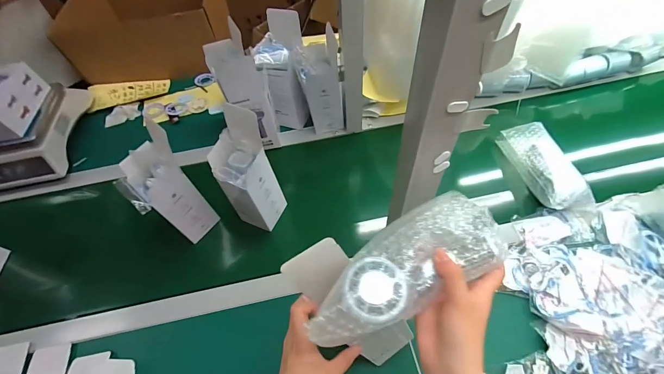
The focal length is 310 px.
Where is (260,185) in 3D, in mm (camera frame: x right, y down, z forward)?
(-121, -2, 528)

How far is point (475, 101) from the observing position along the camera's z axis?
81.1 centimetres

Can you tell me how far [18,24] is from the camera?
750 millimetres

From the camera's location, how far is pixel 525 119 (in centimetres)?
81.5

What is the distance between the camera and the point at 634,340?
449mm

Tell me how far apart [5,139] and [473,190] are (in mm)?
1205

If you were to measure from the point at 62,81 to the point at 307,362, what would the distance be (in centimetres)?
103.0

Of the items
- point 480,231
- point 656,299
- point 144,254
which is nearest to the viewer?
point 480,231

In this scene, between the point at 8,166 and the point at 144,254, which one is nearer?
the point at 8,166

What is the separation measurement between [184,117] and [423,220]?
0.720 meters

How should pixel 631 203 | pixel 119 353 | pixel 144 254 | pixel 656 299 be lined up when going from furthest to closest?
pixel 144 254 → pixel 631 203 → pixel 119 353 → pixel 656 299

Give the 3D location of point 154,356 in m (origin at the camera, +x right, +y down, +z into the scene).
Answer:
(-0.284, 0.272, 0.497)

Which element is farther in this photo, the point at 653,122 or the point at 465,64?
the point at 653,122

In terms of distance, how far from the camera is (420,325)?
29.4cm

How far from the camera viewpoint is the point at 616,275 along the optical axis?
19.03 inches

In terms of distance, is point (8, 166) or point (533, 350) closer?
point (533, 350)

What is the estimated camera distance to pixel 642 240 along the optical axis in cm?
54.1

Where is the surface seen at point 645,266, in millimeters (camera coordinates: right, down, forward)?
(519, 131, 514)

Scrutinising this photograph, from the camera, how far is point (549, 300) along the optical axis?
0.490 metres

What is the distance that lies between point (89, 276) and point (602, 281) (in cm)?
114.3

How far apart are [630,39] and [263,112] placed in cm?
84.8

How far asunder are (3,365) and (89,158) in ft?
1.450

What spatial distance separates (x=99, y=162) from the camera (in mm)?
762
